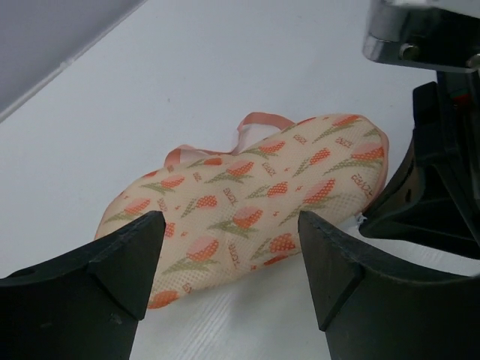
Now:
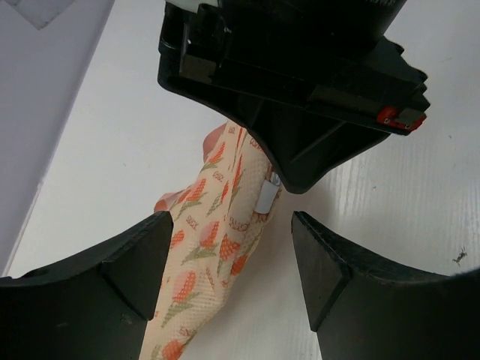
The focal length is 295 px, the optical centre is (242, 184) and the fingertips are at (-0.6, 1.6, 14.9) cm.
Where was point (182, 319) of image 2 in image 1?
[191, 276]
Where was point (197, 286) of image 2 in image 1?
[216, 255]
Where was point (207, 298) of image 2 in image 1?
[223, 270]
